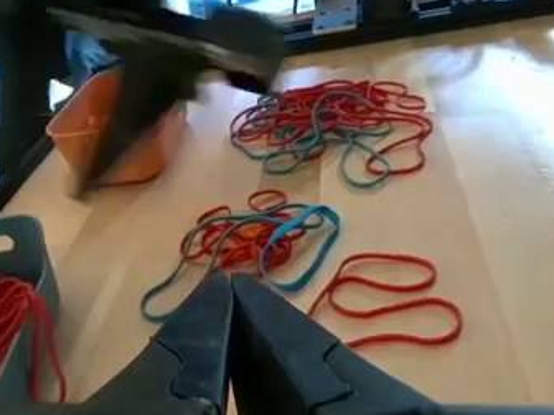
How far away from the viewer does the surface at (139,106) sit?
24.5 cm
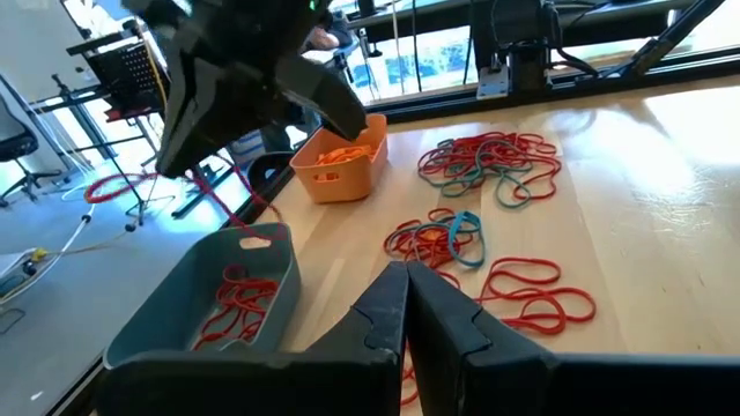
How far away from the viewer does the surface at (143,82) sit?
201.5 cm
